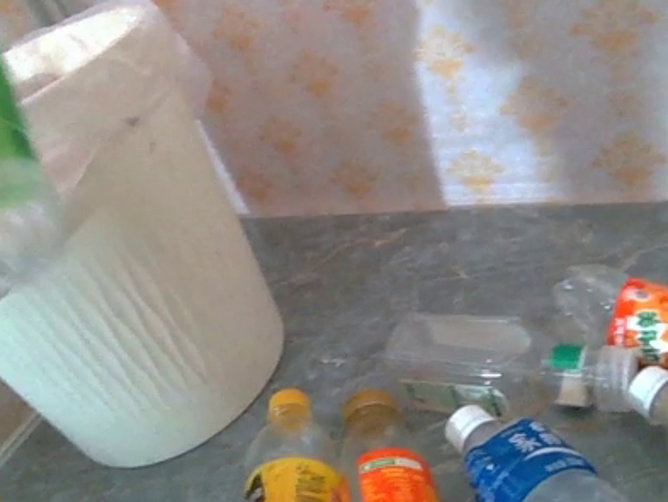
How far off is the bin at pixel column 124, row 329 from pixel column 560, row 405? Use a full sentence. The bin at pixel column 124, row 329 lies at a distance from pixel column 560, row 405 of about 30.7 centimeters.
How far off is pixel column 79, row 11 from pixel column 442, row 125? Use a full sentence. Pixel column 79, row 11 lies at a distance from pixel column 442, row 125 of about 44.0 centimeters.
How far off is pixel column 250, row 344 from pixel column 624, row 431? Use a full sentence. Pixel column 250, row 344 lies at a distance from pixel column 624, row 431 of about 29.3 centimeters.
How far off is pixel column 232, row 53 from pixel column 55, row 169? Use a full sentence. Pixel column 232, row 53 lies at a distance from pixel column 55, row 169 of about 34.6 centimeters.
Pixel column 55, row 169 and the bin at pixel column 124, row 329: which of them is farther from the lens? Use a full sentence. When pixel column 55, row 169 and the bin at pixel column 124, row 329 are compared by camera distance, the farther is the bin at pixel column 124, row 329.
Where along the depth axis is pixel column 624, row 431, counting from the camera? Answer in a sentence. The distance from the camera to pixel column 624, row 431 comes out to 41.4 centimeters.
